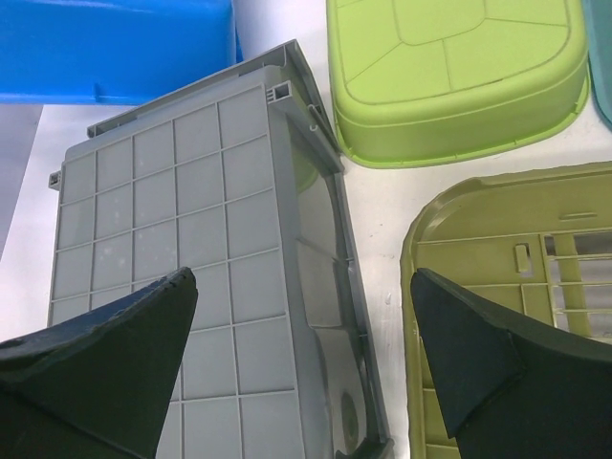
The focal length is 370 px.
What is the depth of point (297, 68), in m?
0.396
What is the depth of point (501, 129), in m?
0.380
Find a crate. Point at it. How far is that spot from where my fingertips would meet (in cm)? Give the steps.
Where the fingertips would meet: pixel (303, 276), depth ≈ 14.9 cm
Crate: pixel (215, 179), depth ≈ 32.2 cm
Forward = object depth - fingertip depth = 32.2 - 14.9 = 17.3 cm
Right of the fingertips ≈ -7.8 cm
Down from the fingertips ≈ -6.3 cm
Total distance = sqrt(forward^2 + right^2 + down^2) = sqrt(17.3^2 + (-7.8)^2 + (-6.3)^2) = 20.0 cm
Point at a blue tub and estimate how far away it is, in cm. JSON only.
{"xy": [128, 37], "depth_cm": 44.7}
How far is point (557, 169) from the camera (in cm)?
23.7
